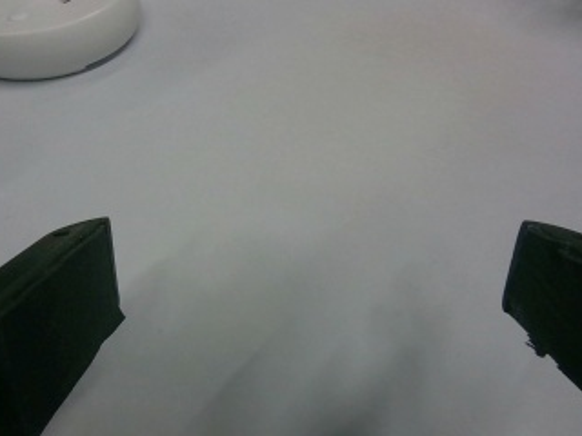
Tell me the distance between the camera and the spot at (362, 386). Measure in inches. Reply in plain English.
Answer:
The camera sees the spot at (362, 386) at a depth of 5.2in.
For this image, determine the depth of the spot at (531, 140). Measure in inches. Reply in plain English.
Answer:
The z-distance from the camera to the spot at (531, 140) is 8.3in.
What's the distance to the spot at (488, 246) from the camera position in inches? Reply in plain English.
Answer:
From where the picture was taken, the spot at (488, 246) is about 6.7in away.
Which is the more faraway one, the spot at (244, 224) or the spot at (31, 51)? Reply in plain English.
Answer:
Of the spot at (244, 224) and the spot at (31, 51), the one with the larger depth is the spot at (31, 51).
Between the spot at (511, 160) and the spot at (244, 224), how far is it in inches? Reply in plain English.
Answer:
From the spot at (244, 224) to the spot at (511, 160) it is 5.4in.
Would you say the spot at (511, 160) or the spot at (417, 93) is farther from the camera? Reply in plain English.
Answer:
Between the spot at (417, 93) and the spot at (511, 160), the one that lies farther from the camera is the spot at (417, 93).
